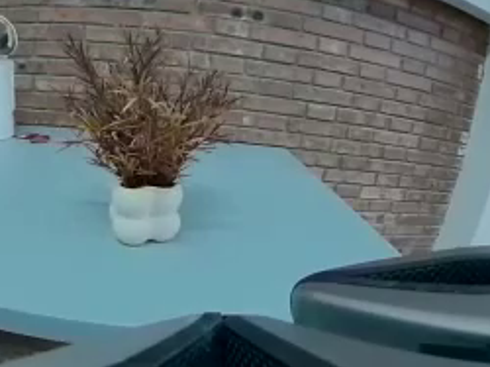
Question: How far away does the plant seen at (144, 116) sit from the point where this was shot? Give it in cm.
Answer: 30.0 cm

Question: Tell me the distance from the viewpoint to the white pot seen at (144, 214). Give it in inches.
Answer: 13.9 in

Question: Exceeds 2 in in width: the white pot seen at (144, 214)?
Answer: Yes

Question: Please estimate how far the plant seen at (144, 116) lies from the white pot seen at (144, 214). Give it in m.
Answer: 0.123 m

